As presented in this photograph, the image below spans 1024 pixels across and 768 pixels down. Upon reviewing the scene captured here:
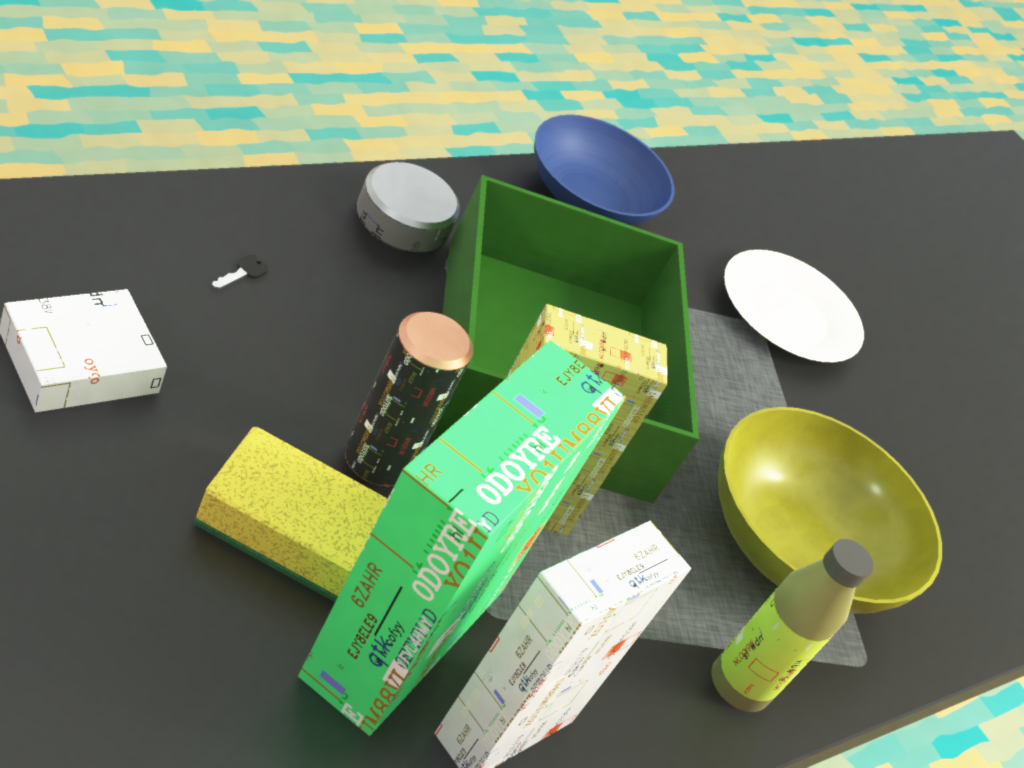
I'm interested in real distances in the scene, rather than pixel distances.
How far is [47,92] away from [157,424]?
5.394ft

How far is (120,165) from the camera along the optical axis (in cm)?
239.8

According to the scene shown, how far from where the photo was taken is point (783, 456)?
3.918 ft

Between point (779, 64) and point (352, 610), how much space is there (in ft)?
9.79

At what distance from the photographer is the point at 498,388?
834mm

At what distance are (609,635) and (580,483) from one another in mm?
206

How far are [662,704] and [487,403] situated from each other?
299mm

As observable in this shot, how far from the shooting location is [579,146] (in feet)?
4.63

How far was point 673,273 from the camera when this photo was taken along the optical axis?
1.23 m

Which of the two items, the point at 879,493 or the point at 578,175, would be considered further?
the point at 578,175

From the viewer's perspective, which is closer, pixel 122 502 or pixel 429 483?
pixel 429 483

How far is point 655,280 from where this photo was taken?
1.27 m

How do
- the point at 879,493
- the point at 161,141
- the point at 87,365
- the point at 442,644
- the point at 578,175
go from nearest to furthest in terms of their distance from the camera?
the point at 442,644 → the point at 87,365 → the point at 879,493 → the point at 578,175 → the point at 161,141

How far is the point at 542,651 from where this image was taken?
0.81 meters

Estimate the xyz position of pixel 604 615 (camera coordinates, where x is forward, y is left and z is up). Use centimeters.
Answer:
(79.5, -5.1, -12.8)

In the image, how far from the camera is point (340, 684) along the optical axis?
2.892 ft

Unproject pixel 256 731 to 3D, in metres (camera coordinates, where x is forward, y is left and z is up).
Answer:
(0.865, 0.154, -0.210)
